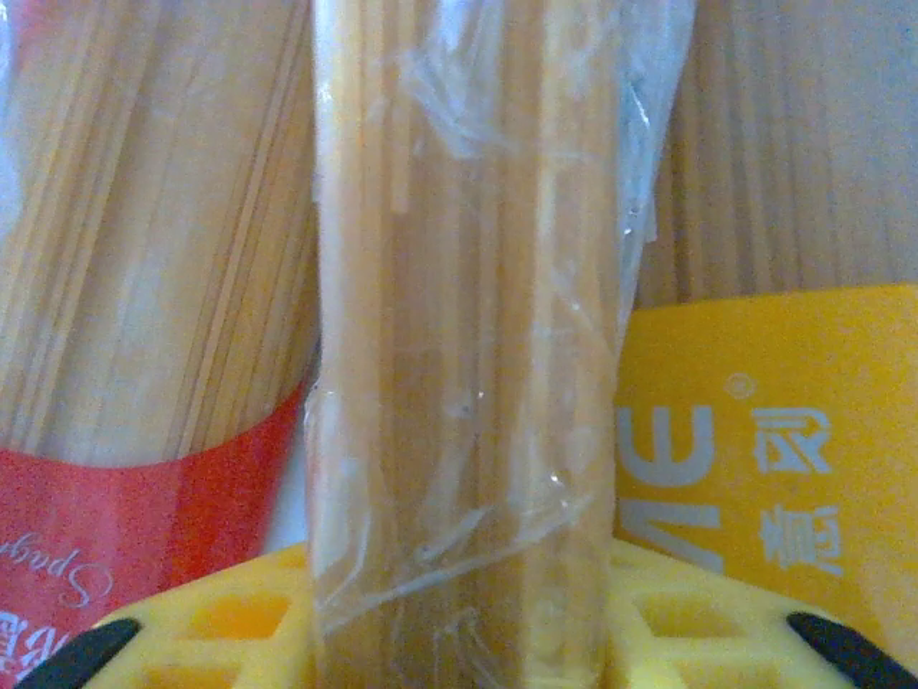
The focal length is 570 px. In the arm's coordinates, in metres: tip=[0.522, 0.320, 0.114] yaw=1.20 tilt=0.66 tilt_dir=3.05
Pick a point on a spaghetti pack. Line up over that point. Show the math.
Spaghetti pack: at (466, 358)
Where the gripper would land: (461, 559)
Offset right in the image ≈ 0.007 m
Offset up in the image ≈ 0.029 m
Image right, in the arm's axes = (cos(yaw), sin(yaw)) = (cos(1.20), sin(1.20)) = (0.362, 0.932)
Image up, in the arm's axes = (-sin(yaw), cos(yaw)) = (-0.932, 0.362)
Move = offset right × image right + offset up × image up = 0.007 × (0.362, 0.932) + 0.029 × (-0.932, 0.362) = (-0.024, 0.017) m
New position = tip + move = (0.522, 0.320) + (-0.024, 0.017) = (0.498, 0.337) m
Length of the move = √((-0.024)² + 0.017²) = 0.029 m
Lined up before moving (within 0.02 m)? 0.029 ≥ 0.02, so no
